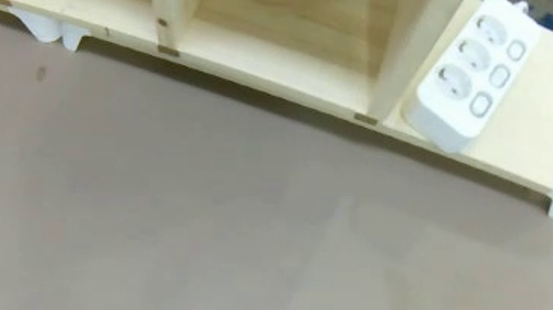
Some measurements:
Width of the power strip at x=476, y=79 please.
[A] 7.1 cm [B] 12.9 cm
A

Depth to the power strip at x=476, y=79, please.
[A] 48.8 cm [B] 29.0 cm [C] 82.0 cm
A

